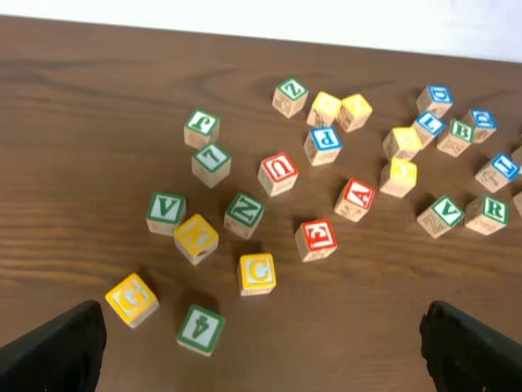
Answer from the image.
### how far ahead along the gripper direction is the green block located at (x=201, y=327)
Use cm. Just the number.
13.9

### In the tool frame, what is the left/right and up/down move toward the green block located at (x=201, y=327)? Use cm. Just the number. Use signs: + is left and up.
(+4.8, -14.9)

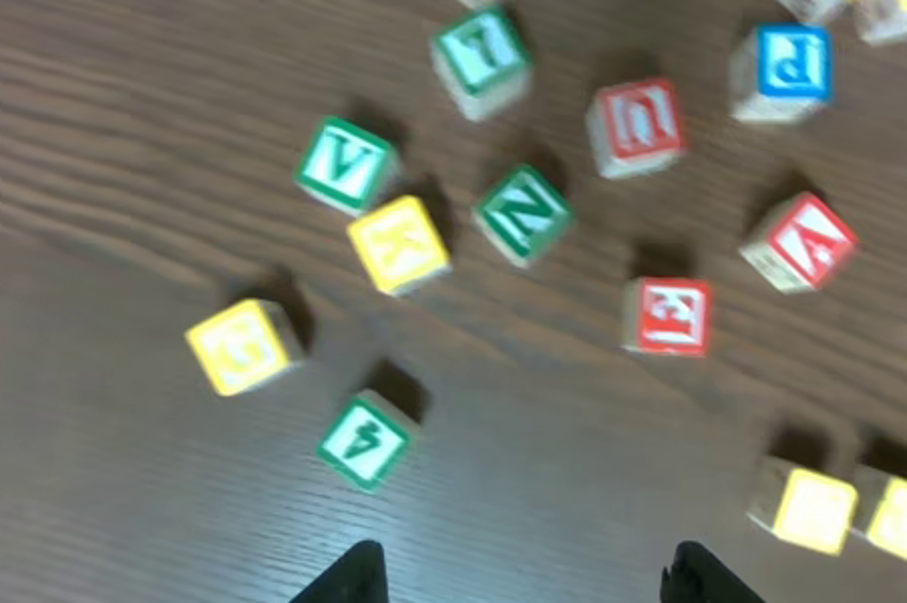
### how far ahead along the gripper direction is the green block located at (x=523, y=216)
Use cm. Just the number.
19.1

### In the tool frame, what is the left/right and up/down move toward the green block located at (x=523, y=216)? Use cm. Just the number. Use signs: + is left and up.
(-0.1, +0.4)

